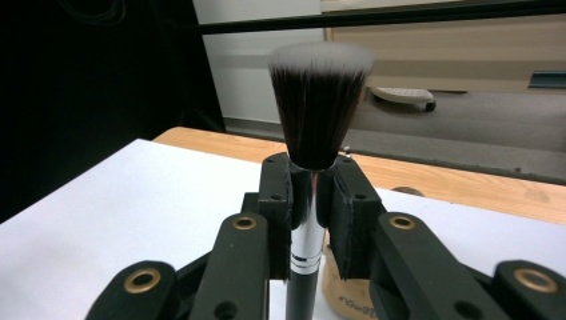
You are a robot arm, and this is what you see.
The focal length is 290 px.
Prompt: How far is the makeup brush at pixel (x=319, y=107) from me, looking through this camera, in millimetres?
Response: 77 mm

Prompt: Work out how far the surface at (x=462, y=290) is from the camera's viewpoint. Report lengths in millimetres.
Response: 49 mm

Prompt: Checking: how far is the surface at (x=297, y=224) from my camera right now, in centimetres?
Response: 9.7 cm

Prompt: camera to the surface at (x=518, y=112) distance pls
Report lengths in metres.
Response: 1.613 m

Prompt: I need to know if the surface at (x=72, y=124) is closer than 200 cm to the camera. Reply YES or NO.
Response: YES

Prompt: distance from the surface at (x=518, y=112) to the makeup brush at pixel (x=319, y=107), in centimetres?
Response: 203.6 cm

